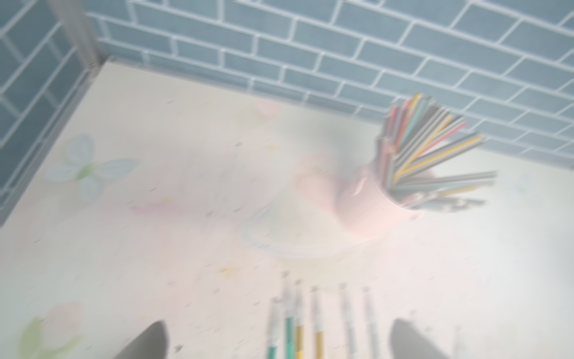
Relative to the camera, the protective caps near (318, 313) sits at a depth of 11.6 inches.
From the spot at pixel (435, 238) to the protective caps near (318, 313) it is 9.9 inches.
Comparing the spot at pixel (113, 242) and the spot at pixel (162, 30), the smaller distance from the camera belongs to the spot at pixel (113, 242).
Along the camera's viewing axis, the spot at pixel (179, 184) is 13.5 inches out.
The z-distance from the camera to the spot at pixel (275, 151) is 16.2 inches.
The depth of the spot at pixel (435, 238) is 15.8 inches.
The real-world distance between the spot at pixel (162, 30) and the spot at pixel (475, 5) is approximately 20.2 inches.
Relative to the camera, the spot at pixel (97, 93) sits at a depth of 15.6 inches.
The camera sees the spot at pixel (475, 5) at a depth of 14.4 inches.
